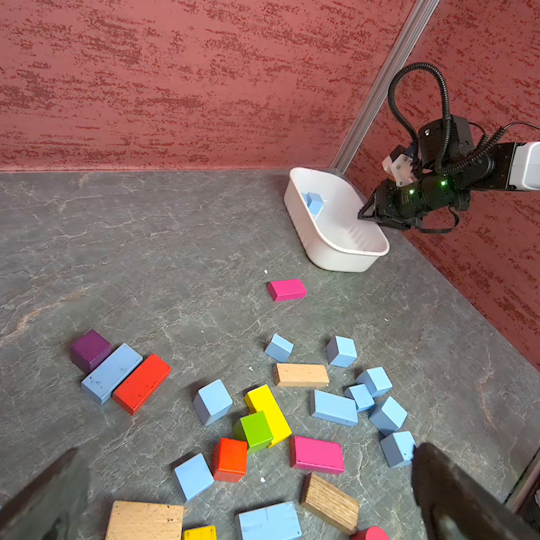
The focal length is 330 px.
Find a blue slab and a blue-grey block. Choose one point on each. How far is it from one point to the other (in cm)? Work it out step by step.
Blue slab: at (122, 362), depth ≈ 36.9 cm
Blue-grey block: at (337, 408), depth ≈ 42.3 cm
Offset in the image plane ≈ 26.4 cm
Depth offset = 42.3 - 36.9 = 5.4 cm
Total distance = √(offset in the image plane² + depth offset²) = √(26.4² + 5.4²) = 26.9 cm
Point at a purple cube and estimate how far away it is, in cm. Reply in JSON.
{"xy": [93, 349], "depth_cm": 35.2}
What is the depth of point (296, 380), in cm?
43.0
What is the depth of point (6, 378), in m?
0.33
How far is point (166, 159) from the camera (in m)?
0.67
